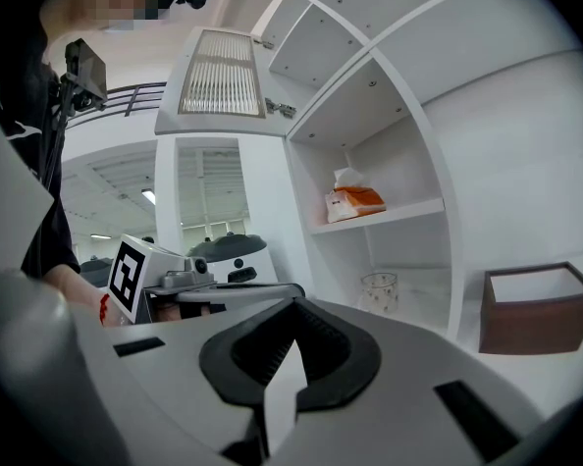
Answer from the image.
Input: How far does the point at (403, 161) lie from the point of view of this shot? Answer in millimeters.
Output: 312 mm.
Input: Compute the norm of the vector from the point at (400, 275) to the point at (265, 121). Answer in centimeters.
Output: 57.1 cm.
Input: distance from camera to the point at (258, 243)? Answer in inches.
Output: 36.4 in.
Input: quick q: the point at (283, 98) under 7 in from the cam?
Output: No.
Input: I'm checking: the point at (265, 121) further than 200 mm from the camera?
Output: Yes.
